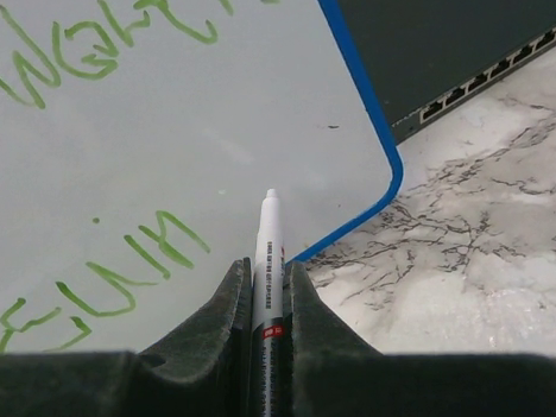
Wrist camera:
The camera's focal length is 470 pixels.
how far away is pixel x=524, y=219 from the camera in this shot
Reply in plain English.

Seen from the camera, pixel x=524, y=219 lies at a depth of 22.9 centimetres.

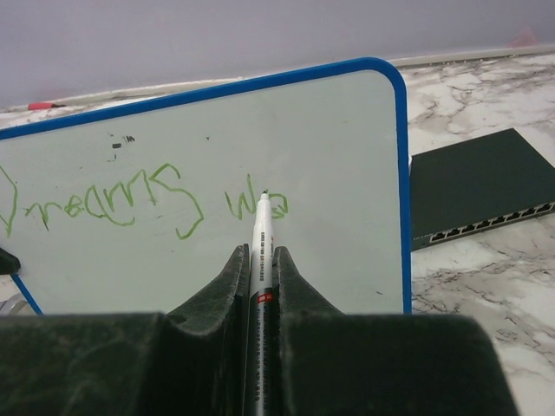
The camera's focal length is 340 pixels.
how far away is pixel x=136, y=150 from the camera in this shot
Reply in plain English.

Seen from the camera, pixel x=136, y=150 lies at a depth of 20.6 centimetres.

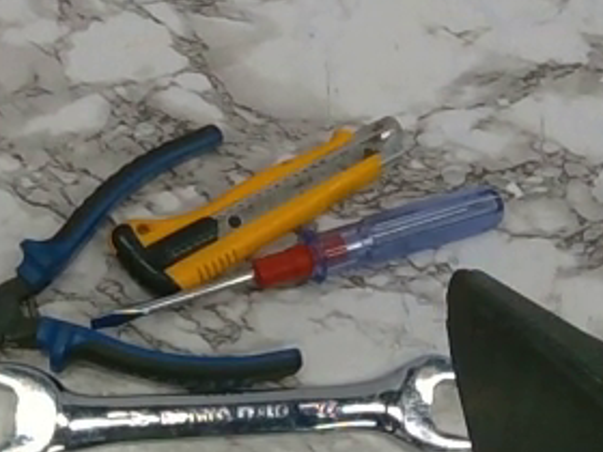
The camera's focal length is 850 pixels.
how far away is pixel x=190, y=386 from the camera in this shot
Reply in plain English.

Seen from the camera, pixel x=190, y=386 lies at a depth of 35.5 centimetres.

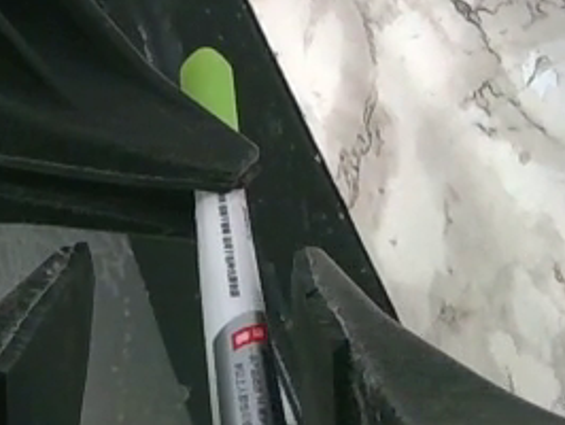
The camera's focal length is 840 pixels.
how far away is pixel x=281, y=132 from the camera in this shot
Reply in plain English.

Seen from the camera, pixel x=281, y=132 lies at a depth of 33.5 centimetres.

